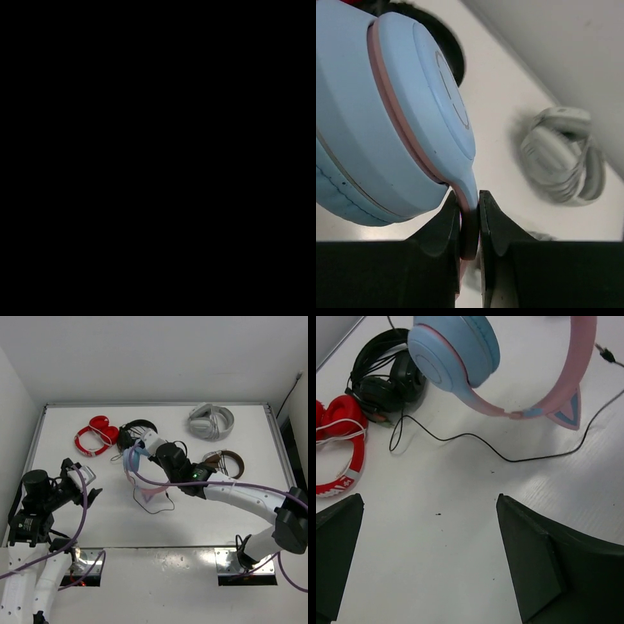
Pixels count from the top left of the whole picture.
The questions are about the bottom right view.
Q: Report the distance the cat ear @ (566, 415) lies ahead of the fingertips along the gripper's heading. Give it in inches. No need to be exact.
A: Roughly 6 inches.
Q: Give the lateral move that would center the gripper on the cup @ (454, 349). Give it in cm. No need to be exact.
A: Right 2 centimetres.
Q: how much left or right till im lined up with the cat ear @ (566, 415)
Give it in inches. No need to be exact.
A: Right 6 inches.
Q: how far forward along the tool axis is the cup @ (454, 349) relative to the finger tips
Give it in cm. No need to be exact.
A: Roughly 13 centimetres.
